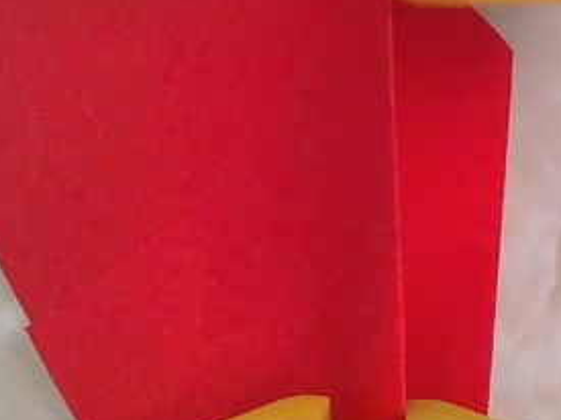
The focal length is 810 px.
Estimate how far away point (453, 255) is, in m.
0.131
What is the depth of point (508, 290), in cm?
12.8
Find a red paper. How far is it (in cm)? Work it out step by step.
Location: (156, 92)
Edge pixels: (24, 309), (493, 36)
Size in the image = sqrt((493 - 24)^2 + (309 - 36)^2) = 543 px
Actual size: about 9.3 cm
Distance from the camera = focal length * actual size / size in the image = 810 * 9.3 / 543 = 13.9 cm
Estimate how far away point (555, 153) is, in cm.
14.0
